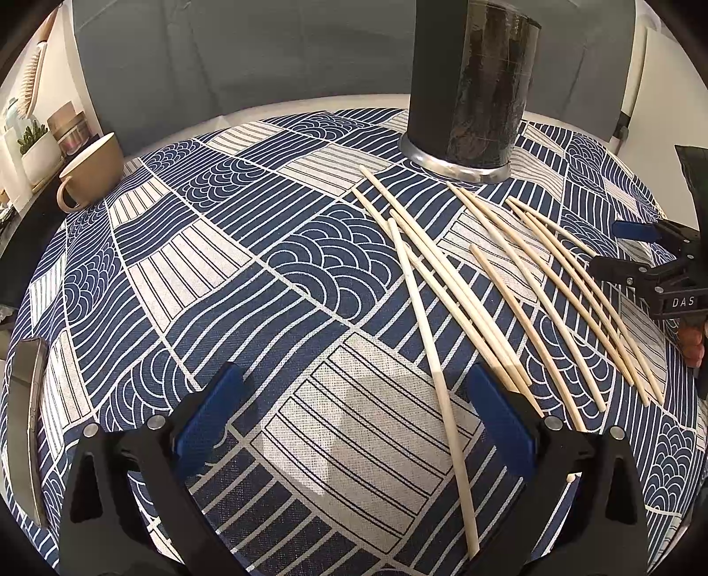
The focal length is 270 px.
Query: How far is the chopsticks at column 529, row 277 from where the picture was taken in cm? Round it.
Result: 14 centimeters
Query: How far is the spot at pixel column 302, row 124 away from the dark cylindrical holder at column 469, row 88 in cm? Round it.
Result: 20 centimeters
Query: From this vantage point, how far off is the dark cylindrical holder at column 469, row 88 in cm? Round it.
Result: 15 centimeters
